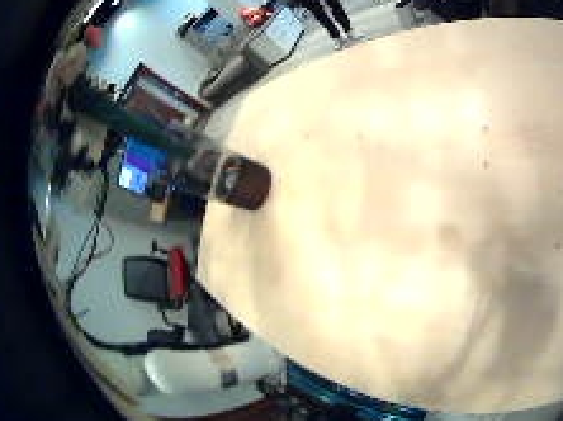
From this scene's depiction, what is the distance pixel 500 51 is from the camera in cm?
9.5

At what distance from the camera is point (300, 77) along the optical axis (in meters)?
0.511

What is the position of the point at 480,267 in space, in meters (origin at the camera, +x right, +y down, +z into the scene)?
(0.219, 0.085, 0.139)

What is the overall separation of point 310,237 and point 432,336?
0.248 m

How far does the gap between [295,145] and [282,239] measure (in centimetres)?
21.0

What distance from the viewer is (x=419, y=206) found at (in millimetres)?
209

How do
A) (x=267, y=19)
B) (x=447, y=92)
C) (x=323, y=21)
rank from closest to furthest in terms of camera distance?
(x=447, y=92) → (x=323, y=21) → (x=267, y=19)

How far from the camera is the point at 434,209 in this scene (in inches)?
7.58

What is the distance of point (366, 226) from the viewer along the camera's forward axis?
0.269 m

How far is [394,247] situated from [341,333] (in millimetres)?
166

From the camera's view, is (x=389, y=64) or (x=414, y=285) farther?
(x=389, y=64)

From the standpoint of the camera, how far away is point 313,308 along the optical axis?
0.323 m

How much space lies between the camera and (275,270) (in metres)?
0.408

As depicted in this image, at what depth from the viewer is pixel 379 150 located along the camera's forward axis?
10.66 inches

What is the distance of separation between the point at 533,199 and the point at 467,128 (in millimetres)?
141

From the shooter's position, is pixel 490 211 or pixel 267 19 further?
pixel 267 19

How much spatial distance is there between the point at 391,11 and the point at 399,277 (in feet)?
8.345

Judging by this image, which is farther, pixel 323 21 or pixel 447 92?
pixel 323 21

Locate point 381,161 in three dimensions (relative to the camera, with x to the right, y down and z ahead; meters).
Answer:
(0.154, -0.077, 0.264)

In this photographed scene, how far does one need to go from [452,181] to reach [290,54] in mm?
3010

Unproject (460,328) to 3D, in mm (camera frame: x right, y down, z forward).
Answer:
(192, 165, 147)

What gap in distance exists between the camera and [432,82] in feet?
0.673

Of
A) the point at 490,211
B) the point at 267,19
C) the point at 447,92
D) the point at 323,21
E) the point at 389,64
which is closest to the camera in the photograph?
the point at 490,211
